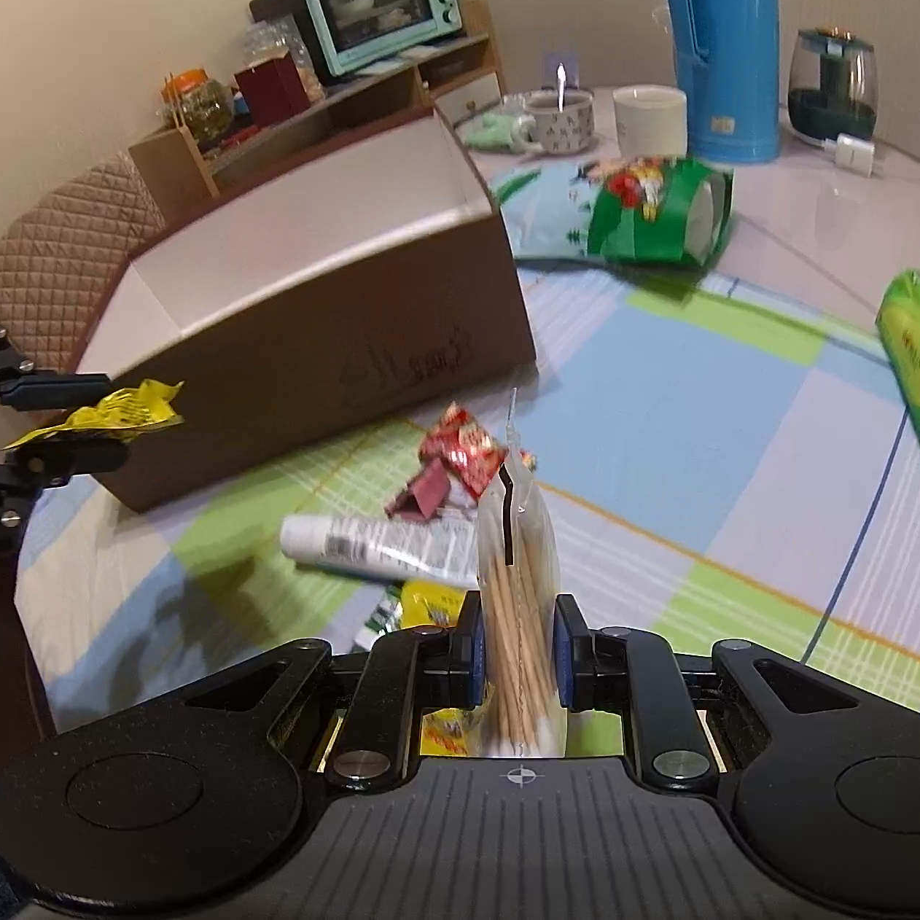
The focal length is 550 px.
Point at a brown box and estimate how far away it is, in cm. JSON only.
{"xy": [348, 322], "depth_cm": 28.9}
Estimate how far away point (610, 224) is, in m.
0.383
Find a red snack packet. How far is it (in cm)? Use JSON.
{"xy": [466, 447], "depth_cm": 31.7}
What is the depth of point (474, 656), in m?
0.100
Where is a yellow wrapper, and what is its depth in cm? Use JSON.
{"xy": [113, 409], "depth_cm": 17.3}
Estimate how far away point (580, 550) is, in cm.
28.5
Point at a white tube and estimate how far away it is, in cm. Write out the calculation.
Location: (375, 545)
Opposite edges: (378, 519), (378, 583)
Apparent size = 583 − 519 = 64 px
True size ≈ 3.5 cm
Distance from the camera = focal length × true size ÷ apparent size = 550 × 3.5 ÷ 64 = 30.1 cm
